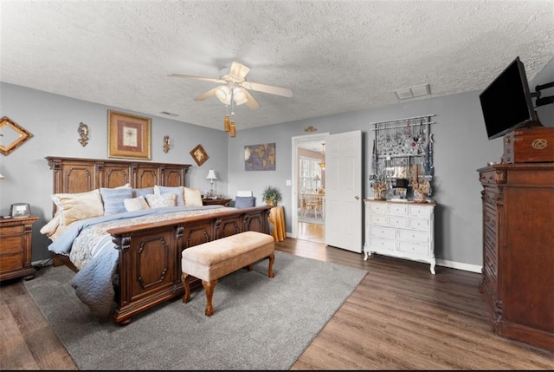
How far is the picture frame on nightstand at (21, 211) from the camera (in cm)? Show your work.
Opposite edges: (10, 210), (30, 210)
Actual span ~ 27.1 cm
Span in pixels = 30 - 10 = 20 px
Focal length ~ 230 px
Depth = focal length * actual span / span in pixels = 230 * 27.1 / 20 = 311.6 cm
